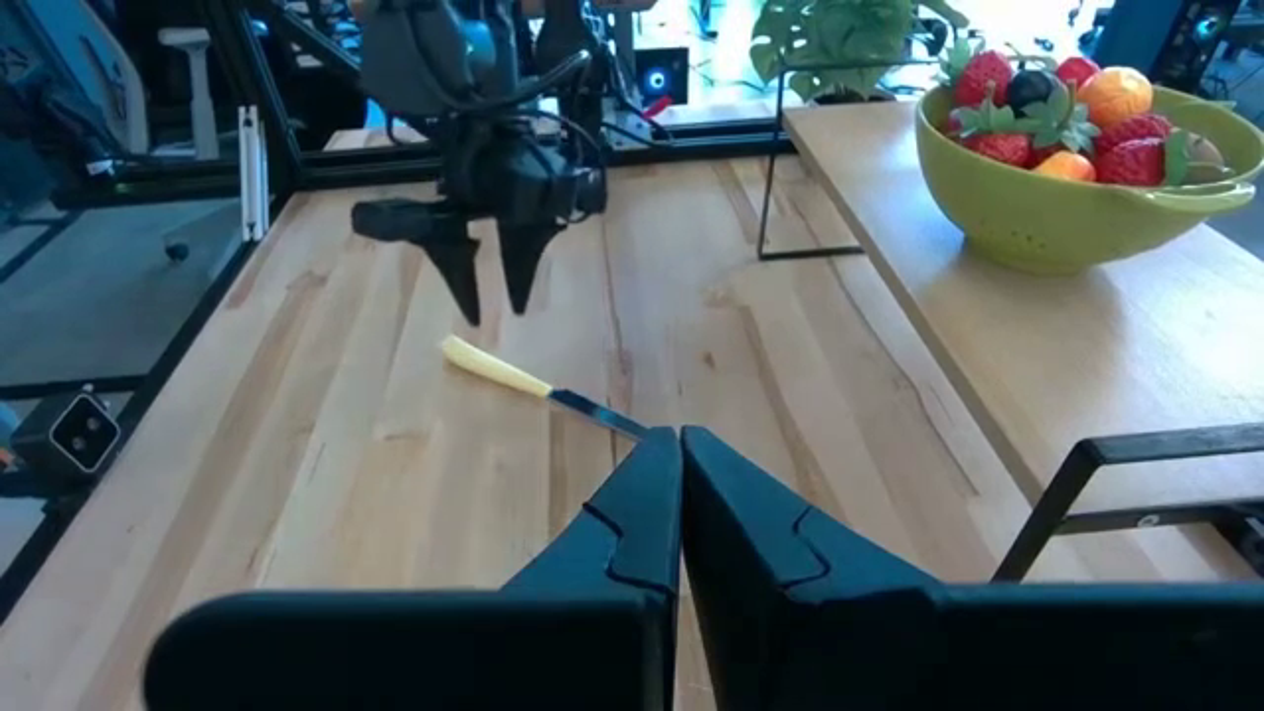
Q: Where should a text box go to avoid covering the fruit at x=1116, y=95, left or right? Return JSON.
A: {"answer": "left"}
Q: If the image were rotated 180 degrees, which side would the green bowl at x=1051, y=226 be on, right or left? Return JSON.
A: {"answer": "left"}
